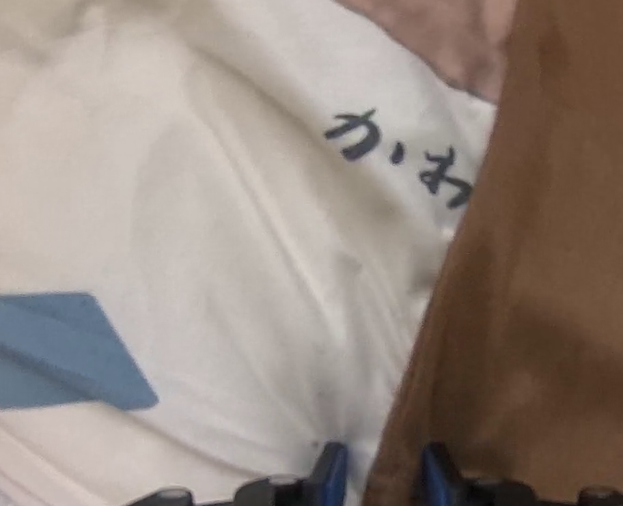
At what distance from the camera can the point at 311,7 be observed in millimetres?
145

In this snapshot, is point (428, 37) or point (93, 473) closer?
point (93, 473)

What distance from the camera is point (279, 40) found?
0.140m

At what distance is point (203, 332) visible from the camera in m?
0.140

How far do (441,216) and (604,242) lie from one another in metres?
0.063

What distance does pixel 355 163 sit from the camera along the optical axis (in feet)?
0.454

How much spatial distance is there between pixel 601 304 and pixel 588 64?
0.093m

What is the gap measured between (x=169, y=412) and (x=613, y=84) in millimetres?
193

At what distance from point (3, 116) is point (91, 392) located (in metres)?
0.098

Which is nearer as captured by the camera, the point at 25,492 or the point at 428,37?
the point at 25,492

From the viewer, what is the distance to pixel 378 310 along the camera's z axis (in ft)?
0.473

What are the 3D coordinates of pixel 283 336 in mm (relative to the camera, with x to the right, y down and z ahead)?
(-8, 23, 141)

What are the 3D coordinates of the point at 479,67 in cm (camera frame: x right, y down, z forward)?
(5.5, -6.5, 15.9)

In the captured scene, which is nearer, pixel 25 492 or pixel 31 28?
pixel 25 492

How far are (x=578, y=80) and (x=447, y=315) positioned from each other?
0.346ft

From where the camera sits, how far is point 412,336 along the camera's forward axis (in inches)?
5.66

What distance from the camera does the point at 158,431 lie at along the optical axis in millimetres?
134

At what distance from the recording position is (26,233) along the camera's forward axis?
14.0cm

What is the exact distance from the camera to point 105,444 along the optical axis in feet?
0.433

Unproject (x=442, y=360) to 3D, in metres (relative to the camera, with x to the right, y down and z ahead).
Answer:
(0.037, 0.030, 0.139)

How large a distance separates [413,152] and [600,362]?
0.091 meters
